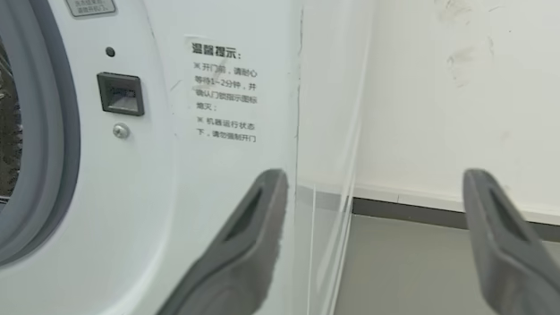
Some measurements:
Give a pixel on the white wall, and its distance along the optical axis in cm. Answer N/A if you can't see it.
(x=558, y=20), 68 cm
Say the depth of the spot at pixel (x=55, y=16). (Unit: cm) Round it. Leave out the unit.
25
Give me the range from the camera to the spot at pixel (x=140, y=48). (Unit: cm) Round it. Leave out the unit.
25
